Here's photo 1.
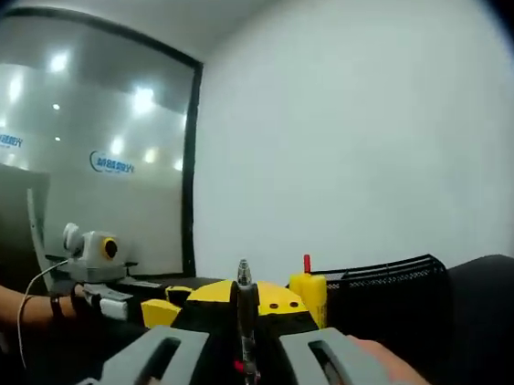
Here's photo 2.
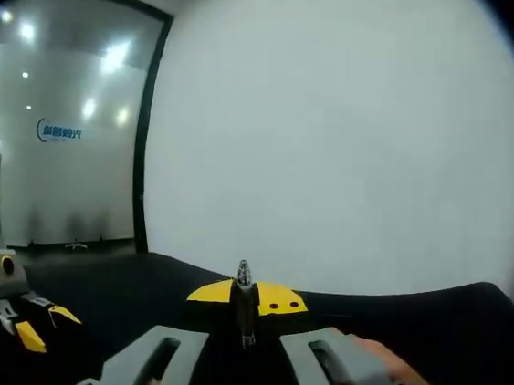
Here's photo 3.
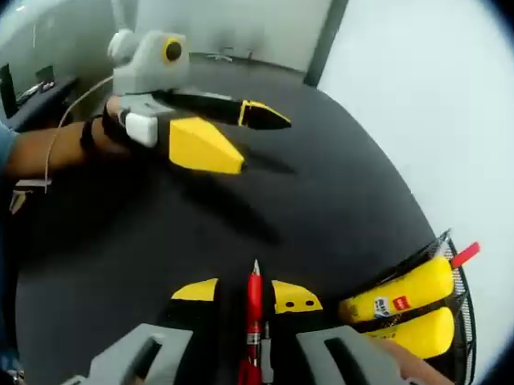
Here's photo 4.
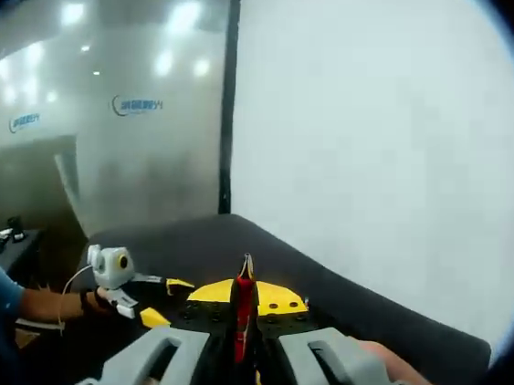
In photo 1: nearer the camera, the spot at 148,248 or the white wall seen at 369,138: The white wall seen at 369,138.
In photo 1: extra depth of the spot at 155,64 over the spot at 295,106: 29 cm.
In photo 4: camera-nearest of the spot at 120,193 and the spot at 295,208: The spot at 295,208.
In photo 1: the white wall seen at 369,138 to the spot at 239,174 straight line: 52 cm.
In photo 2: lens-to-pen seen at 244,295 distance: 10 cm.
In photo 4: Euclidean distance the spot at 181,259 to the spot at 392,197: 57 cm.
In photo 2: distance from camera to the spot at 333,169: 38 cm.
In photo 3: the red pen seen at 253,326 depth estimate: 12 cm.
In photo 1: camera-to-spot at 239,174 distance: 80 cm.
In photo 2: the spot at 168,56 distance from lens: 77 cm.
